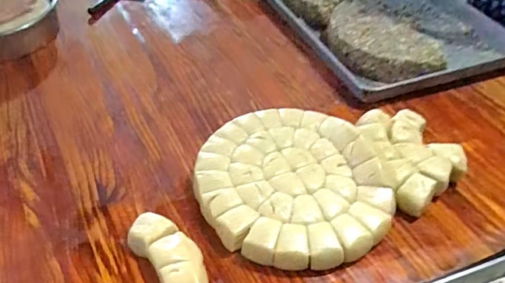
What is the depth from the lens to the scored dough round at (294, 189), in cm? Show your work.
Opposite edges: (192, 185), (393, 185)
Real size parallel to the image plane ≈ 32.7 cm
Size in pixels = 393 - 192 = 201 px
Focal length ≈ 470 px
Depth = focal length * real size / size in pixels = 470 * 32.7 / 201 = 76.5 cm
